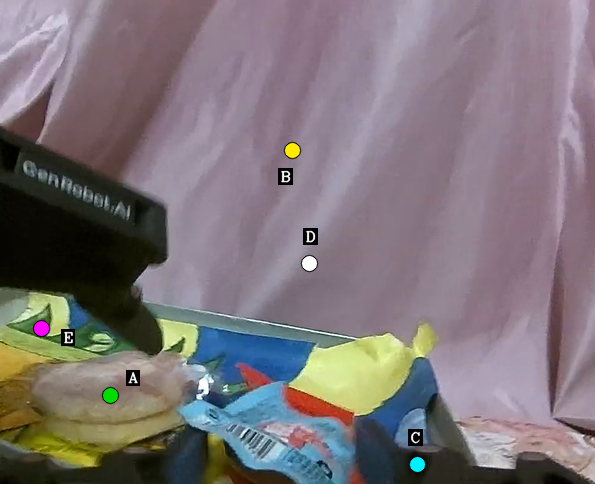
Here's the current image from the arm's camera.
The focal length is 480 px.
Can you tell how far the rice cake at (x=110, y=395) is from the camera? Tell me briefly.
Roughly 19.3 cm.
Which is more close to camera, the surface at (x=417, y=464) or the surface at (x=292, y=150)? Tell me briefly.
Closer: the surface at (x=417, y=464)
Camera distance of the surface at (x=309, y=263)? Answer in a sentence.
The depth is 44.4 cm.
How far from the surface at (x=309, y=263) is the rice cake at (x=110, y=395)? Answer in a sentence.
I get 27.2 cm.
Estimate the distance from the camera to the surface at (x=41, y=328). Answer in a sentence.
The camera is 36.9 cm from the surface at (x=41, y=328).
